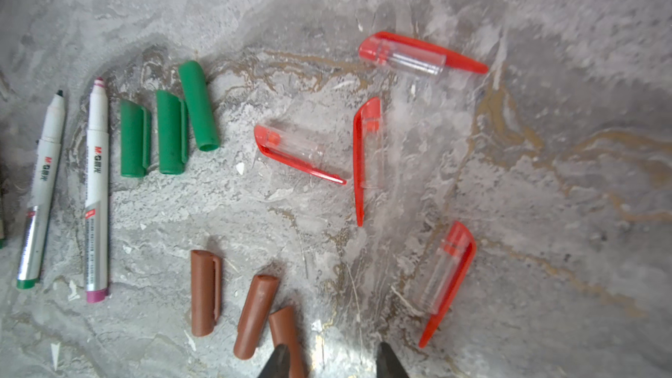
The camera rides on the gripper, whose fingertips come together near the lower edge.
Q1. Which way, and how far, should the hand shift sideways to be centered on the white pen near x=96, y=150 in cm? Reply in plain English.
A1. 15.0 cm to the left or so.

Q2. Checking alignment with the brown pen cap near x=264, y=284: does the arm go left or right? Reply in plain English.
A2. The brown pen cap near x=264, y=284? left.

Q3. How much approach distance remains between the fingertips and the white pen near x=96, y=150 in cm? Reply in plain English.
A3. About 9.4 cm, forward only.

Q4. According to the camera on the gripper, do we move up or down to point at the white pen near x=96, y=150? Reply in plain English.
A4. Nudge it up.

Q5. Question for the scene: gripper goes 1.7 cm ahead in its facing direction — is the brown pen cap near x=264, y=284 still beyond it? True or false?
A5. True.

